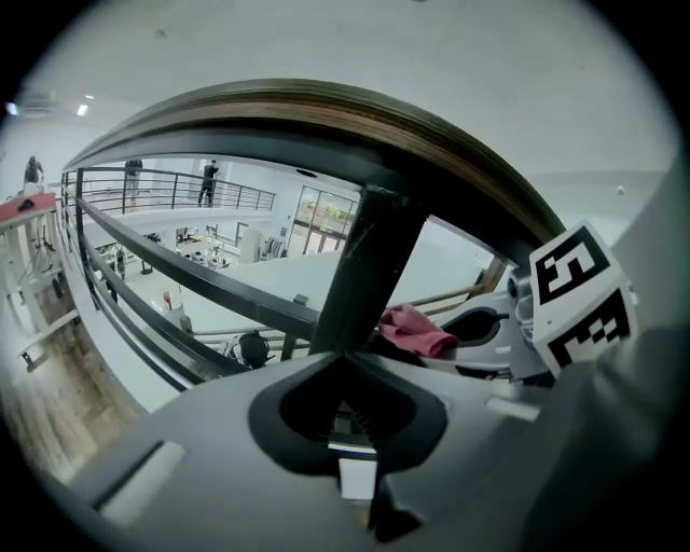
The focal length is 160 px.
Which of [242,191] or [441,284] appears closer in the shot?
[441,284]

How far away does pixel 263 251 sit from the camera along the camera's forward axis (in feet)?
22.573

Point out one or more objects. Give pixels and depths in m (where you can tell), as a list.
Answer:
- dark baluster (361, 260): 0.132 m
- handrail (355, 124)
- cloth (415, 328): 0.155 m

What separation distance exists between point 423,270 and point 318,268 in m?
1.006

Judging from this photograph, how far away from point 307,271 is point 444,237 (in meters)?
2.598

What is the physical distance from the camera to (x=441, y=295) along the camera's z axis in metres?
1.452

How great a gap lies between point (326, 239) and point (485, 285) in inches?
242.41

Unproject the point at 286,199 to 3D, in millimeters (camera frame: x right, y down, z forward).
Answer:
(-2357, -3177, 6307)

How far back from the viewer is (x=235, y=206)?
14.818 ft

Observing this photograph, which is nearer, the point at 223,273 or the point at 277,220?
the point at 223,273

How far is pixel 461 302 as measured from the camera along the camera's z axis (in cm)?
148.0

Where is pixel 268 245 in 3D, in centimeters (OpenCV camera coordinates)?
(-321.5, -130.8, 673.4)

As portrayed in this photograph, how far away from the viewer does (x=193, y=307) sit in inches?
77.44

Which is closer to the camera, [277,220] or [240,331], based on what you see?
[240,331]

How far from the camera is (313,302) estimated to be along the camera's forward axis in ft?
5.475

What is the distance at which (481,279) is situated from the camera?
1388 millimetres

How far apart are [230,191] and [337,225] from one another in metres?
4.164

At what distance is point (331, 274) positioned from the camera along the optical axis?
156.1 centimetres
